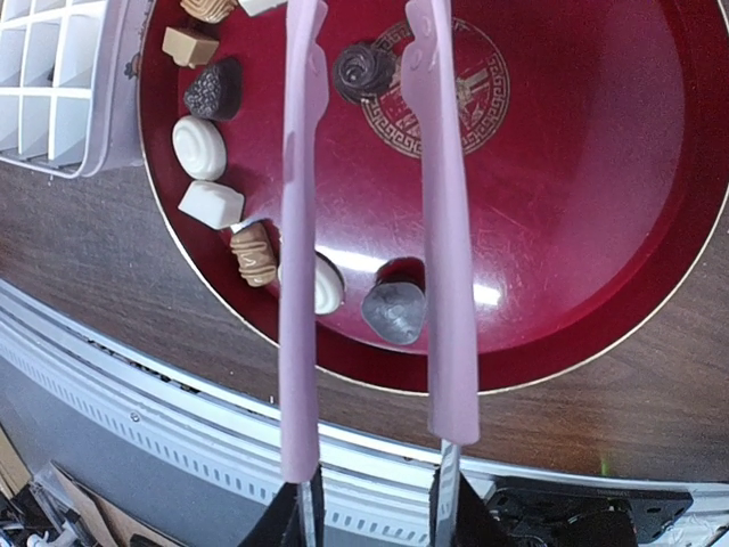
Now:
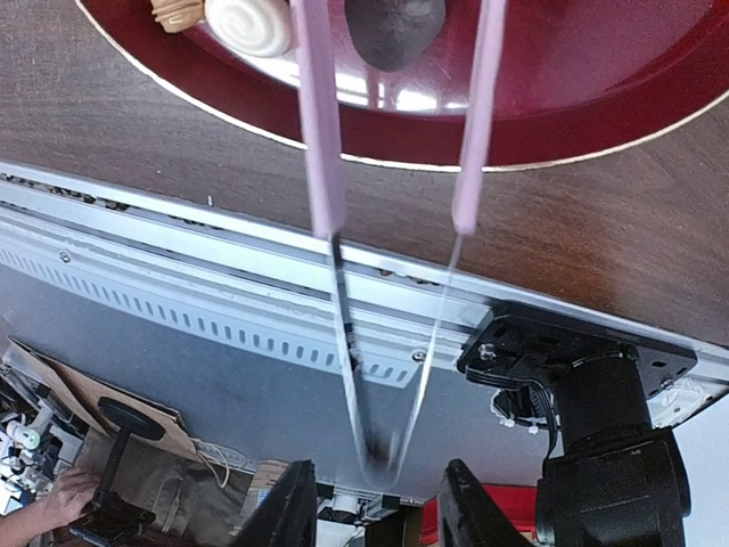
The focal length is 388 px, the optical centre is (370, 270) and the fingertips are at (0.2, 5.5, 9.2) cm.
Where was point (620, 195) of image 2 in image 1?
[590, 389]
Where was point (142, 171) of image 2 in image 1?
[217, 370]
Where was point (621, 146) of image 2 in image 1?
[585, 360]
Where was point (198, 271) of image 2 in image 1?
[255, 449]
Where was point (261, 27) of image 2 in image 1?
[320, 296]
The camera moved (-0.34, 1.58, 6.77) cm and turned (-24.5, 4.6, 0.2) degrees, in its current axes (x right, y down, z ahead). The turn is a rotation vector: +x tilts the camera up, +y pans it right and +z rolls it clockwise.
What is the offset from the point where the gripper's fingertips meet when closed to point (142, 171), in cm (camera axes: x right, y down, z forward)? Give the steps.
Same point in image 1: (217, 370)
Lens distortion: too large to triangulate
Depth ≈ 18.2 cm
Right of the camera ≈ -12.4 cm
Down from the camera ≈ -5.4 cm
Offset = (right, down, depth) - fingertips = (-12.4, -5.4, 18.2) - (0.2, 5.5, 9.2) = (-12.6, -10.9, 9.0) cm
If I closed now, would that point be between the fingertips? no
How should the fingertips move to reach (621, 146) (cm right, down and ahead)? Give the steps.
Same point in image 1: (585, 360)
Lens distortion: too large to triangulate
Depth ≈ 11.5 cm
Right of the camera ≈ 9.1 cm
Down from the camera ≈ -4.5 cm
Offset = (right, down, depth) - fingertips = (9.1, -4.5, 11.5) - (0.2, 5.5, 9.2) = (8.9, -10.0, 2.3) cm
If I closed now, would that point be between the fingertips? no
